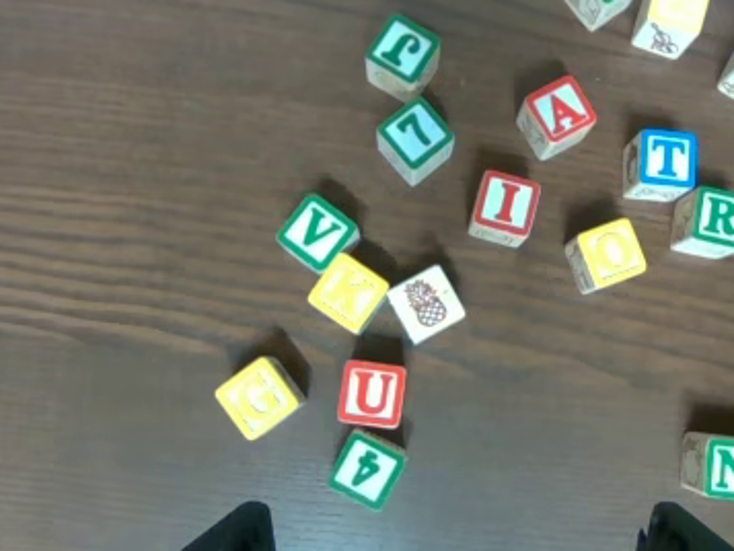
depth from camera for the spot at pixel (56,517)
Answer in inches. 14in
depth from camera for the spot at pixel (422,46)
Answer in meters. 0.35m
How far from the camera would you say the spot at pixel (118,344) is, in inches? 14in
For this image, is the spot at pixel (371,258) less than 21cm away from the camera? No
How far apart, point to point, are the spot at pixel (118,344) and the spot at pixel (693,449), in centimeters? 31cm
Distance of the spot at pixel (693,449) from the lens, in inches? 13in
